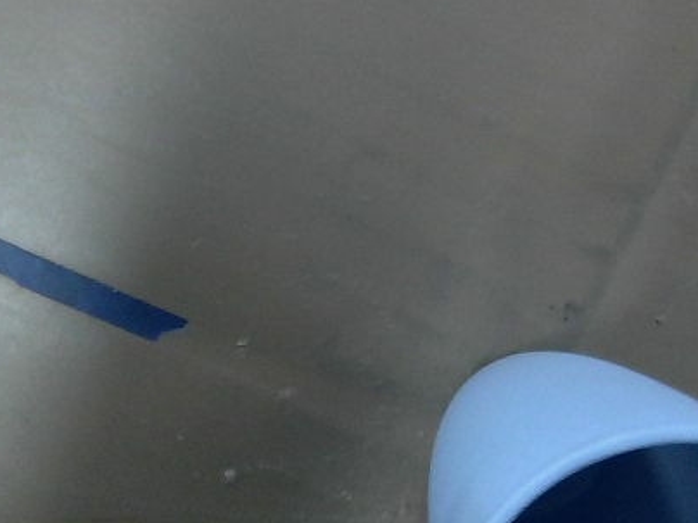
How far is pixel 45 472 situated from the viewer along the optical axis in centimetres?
24.3

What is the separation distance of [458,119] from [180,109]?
0.257ft

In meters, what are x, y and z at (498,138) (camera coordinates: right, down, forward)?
(0.043, -0.035, 0.231)

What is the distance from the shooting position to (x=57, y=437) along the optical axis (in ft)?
0.794

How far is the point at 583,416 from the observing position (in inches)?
6.76

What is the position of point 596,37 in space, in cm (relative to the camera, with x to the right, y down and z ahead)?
(7.1, -6.4, 22.7)

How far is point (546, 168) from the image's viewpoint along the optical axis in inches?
9.12

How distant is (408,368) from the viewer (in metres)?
0.239

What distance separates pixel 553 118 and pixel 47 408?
17.1cm

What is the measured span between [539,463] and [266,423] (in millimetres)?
107

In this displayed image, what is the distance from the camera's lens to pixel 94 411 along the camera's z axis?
9.49 inches

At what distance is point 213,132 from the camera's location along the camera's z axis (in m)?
0.231

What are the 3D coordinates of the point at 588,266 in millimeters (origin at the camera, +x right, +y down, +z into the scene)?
(72, 1, 235)

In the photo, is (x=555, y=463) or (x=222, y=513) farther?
(x=222, y=513)

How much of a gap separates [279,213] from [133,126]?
0.047m

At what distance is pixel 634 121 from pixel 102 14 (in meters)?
0.152

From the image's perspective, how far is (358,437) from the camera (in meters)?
0.242

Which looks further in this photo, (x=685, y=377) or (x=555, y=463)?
(x=685, y=377)

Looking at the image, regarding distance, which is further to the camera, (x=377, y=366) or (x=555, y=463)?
(x=377, y=366)

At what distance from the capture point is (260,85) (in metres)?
0.229

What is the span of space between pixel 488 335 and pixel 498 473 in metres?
0.082
